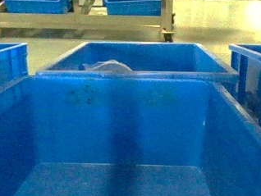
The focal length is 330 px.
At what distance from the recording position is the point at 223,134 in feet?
1.423

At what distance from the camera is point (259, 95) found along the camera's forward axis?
74.5cm

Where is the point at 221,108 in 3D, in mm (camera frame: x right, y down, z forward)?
(124, 15, 447)

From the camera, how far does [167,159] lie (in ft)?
1.873

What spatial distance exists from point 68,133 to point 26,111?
0.078 meters

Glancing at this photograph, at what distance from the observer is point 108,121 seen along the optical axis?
562 millimetres

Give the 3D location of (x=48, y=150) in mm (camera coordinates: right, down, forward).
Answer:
(-142, 93, 577)

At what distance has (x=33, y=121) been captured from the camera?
55.6 cm

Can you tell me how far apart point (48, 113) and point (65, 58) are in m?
0.203

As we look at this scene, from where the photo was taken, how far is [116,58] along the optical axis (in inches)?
39.39

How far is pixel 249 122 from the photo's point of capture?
34.1 cm

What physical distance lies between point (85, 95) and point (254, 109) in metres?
0.435

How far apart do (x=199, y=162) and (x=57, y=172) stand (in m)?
0.243

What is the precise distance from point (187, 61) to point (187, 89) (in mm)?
461

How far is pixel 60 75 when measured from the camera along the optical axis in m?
0.553

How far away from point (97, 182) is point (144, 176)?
0.254 ft

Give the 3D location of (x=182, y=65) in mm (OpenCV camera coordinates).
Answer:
(155, -95, 989)

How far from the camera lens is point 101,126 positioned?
0.565 meters
